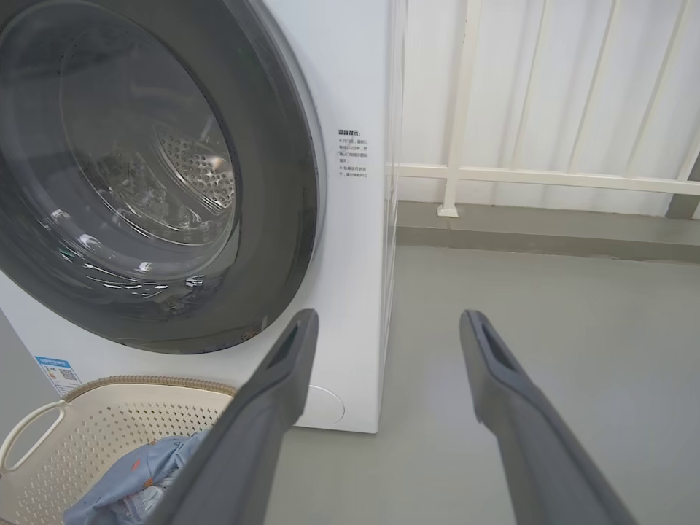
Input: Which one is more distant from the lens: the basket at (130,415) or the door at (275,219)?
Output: basket
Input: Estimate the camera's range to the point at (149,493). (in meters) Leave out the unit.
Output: 0.462
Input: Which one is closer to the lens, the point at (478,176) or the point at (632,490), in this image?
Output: point at (632,490)
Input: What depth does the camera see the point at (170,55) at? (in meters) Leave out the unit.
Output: 0.360
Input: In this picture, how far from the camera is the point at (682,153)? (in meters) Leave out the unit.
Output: 1.012
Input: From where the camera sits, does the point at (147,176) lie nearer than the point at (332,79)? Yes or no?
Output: No
